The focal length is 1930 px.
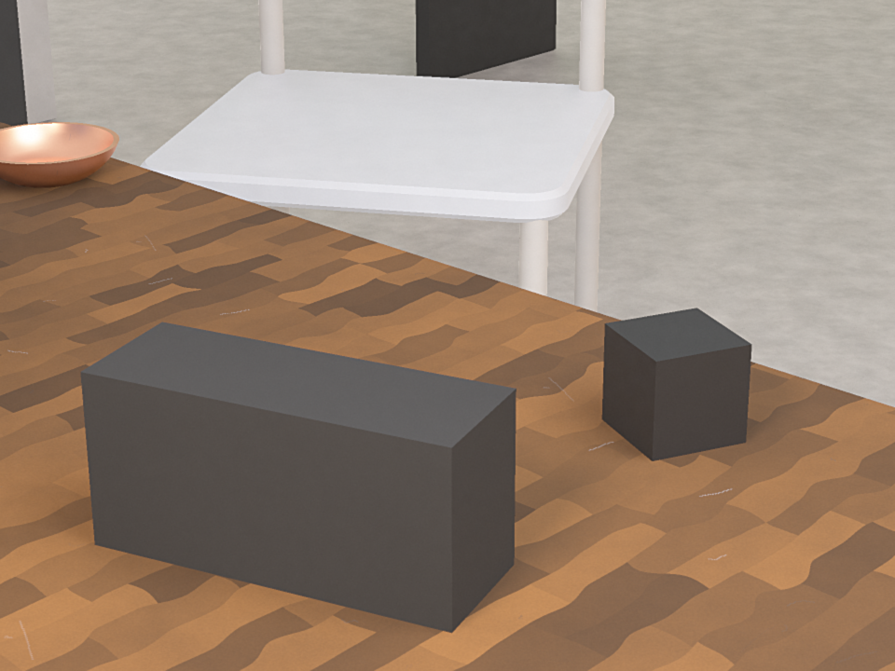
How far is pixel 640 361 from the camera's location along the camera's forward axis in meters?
0.704

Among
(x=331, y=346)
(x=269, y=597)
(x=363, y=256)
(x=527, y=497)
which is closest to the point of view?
(x=269, y=597)

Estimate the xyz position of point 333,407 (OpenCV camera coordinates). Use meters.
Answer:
(-0.036, 0.022, 0.600)

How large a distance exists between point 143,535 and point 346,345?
0.631 feet

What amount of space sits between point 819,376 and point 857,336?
6.35 inches

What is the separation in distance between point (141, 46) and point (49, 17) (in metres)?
0.386

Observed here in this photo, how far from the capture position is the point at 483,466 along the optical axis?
59.8cm

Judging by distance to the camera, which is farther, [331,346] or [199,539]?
[331,346]

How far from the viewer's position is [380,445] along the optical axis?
58.4 cm

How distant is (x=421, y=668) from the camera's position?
0.579m

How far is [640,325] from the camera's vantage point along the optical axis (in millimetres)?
725

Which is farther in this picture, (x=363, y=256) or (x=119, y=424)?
(x=363, y=256)

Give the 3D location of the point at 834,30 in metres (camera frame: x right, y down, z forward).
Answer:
(0.889, -0.701, 4.423)

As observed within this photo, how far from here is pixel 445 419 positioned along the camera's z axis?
0.591 m

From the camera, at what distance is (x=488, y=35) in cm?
407.5

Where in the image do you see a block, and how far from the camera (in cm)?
(304, 472), 60.0 cm

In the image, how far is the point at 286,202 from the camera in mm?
1903

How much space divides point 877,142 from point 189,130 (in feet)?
6.193
